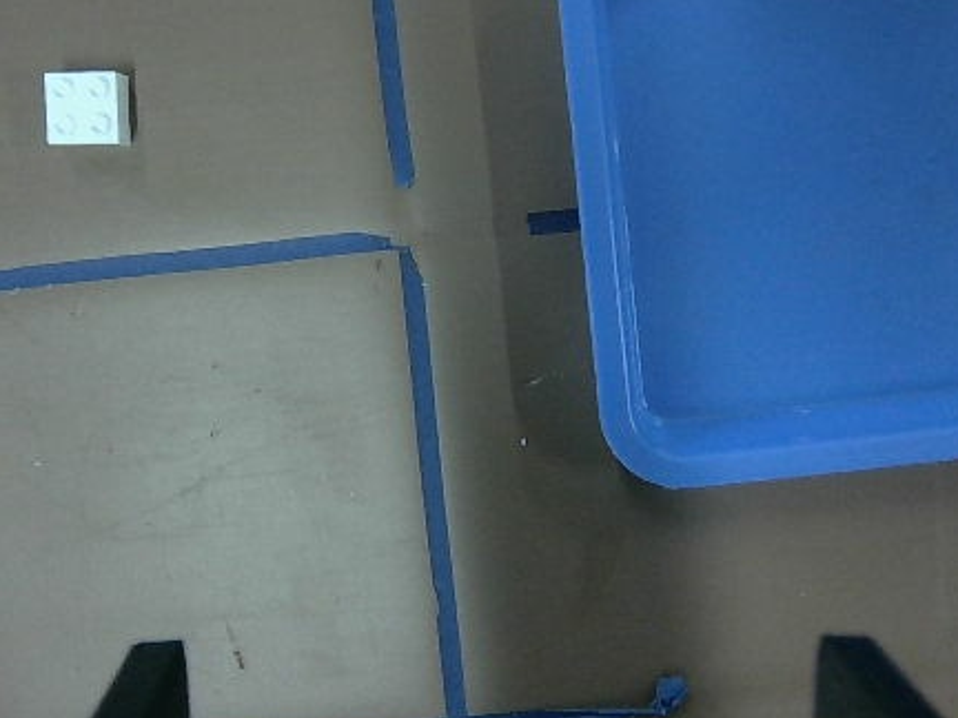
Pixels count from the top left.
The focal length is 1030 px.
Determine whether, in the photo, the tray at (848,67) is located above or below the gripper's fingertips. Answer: above
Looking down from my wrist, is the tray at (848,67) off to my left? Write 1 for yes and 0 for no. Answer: 0
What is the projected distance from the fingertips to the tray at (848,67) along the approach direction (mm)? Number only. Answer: 324
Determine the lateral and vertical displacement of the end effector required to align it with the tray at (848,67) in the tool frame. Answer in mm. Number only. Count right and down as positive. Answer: (181, -122)
